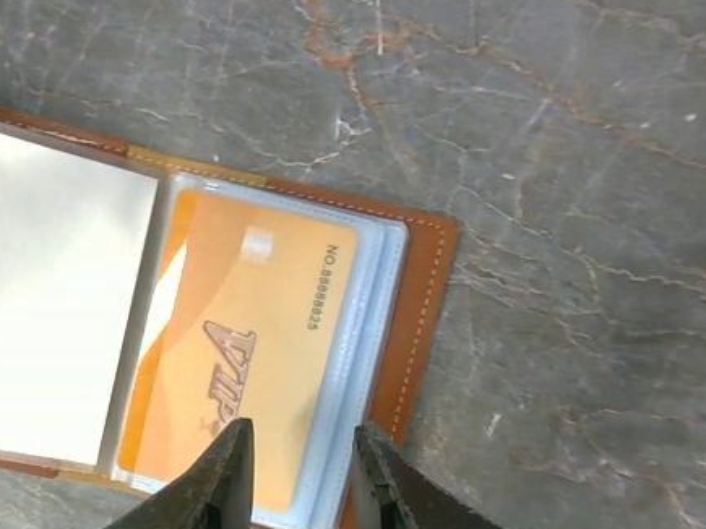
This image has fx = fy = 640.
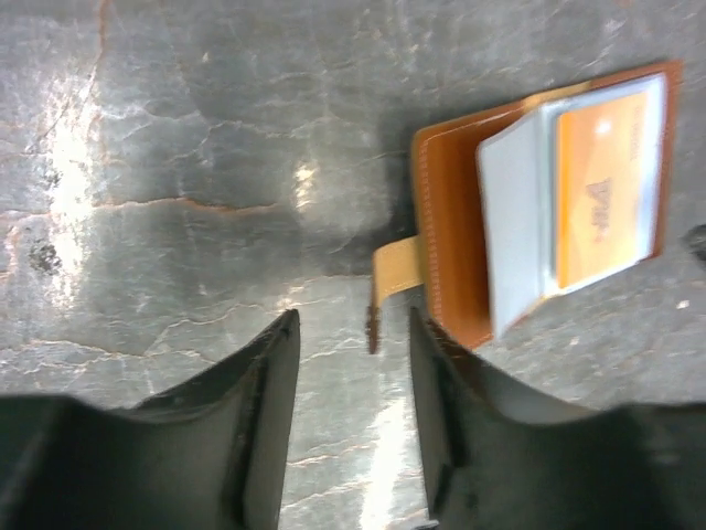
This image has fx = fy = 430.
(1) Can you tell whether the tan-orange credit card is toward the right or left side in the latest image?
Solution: Right
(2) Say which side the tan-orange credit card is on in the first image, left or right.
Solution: Left
